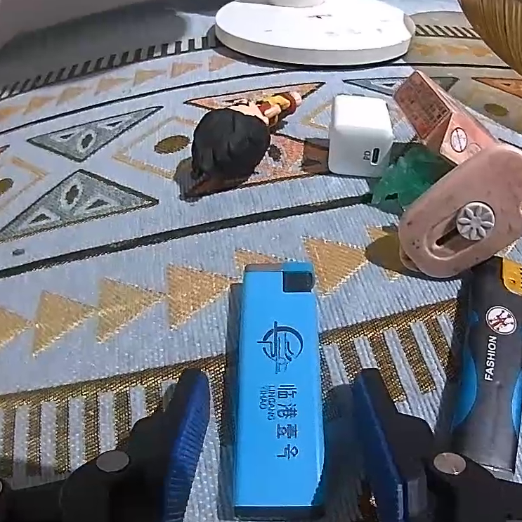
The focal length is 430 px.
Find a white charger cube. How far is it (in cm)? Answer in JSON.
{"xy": [359, 119], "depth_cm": 17.4}
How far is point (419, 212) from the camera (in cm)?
13.9
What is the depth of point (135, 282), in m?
0.154
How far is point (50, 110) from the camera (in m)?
0.243
